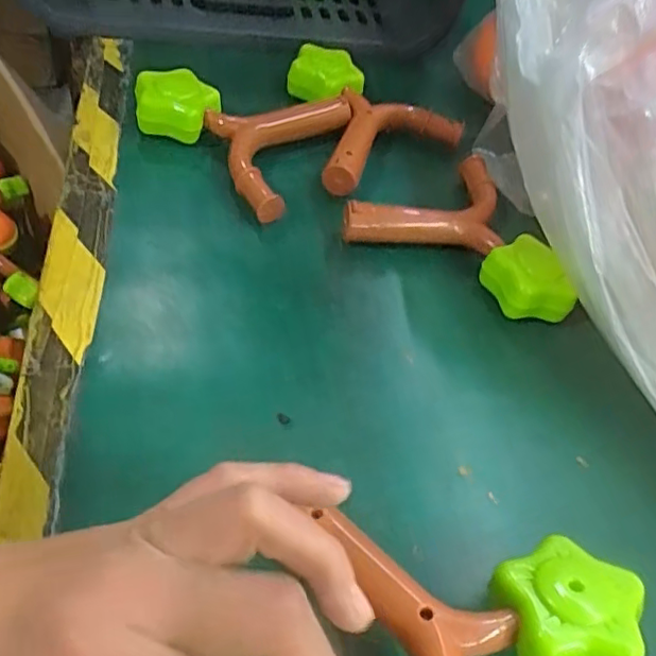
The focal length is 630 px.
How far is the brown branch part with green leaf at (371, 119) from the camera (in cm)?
55.7
